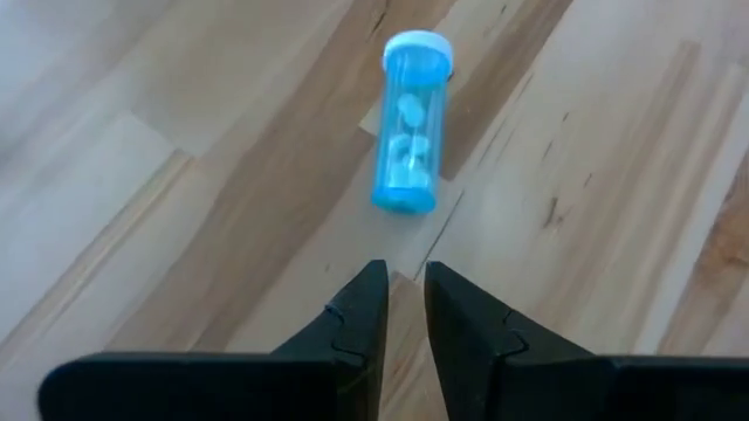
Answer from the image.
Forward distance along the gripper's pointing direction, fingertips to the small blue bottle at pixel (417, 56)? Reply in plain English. The small blue bottle at pixel (417, 56) is 5.5 centimetres ahead.
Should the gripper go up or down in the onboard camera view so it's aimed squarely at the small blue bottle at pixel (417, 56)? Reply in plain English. Up, in its own frame.
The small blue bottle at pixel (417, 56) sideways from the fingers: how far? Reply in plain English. About 0.5 centimetres right, I think.
